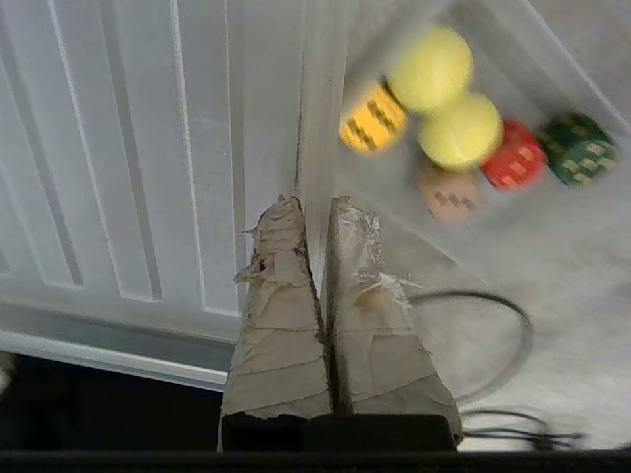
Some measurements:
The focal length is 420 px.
- How far back from the lens is pixel column 566, row 273? No need to be exact.
- About 55 centimeters.
- How far back from the lens is pixel column 480, row 280? No need to be exact.
- That's 55 centimeters.
- Estimate how far pixel column 430, row 329 lies from pixel column 593, row 169 in the physical scene. No need to be exact.
- ~30 centimeters
- Please report the distance between the lens and pixel column 439, row 180. No need to be exact.
- 41 centimeters.
- Tell me the distance from the viewpoint to pixel column 416, row 163. No need to be exact.
- Its depth is about 43 centimeters.
- So is pixel column 430, row 329 further from the camera than 30 centimeters, would you say?
- yes
- How much distance lies between pixel column 416, row 163 and pixel column 566, row 273, point to point? No need to be exact.
- I'd say 27 centimeters.
- Depth of pixel column 593, row 169 from the viewer? No need to be exact.
- Looks like 39 centimeters.
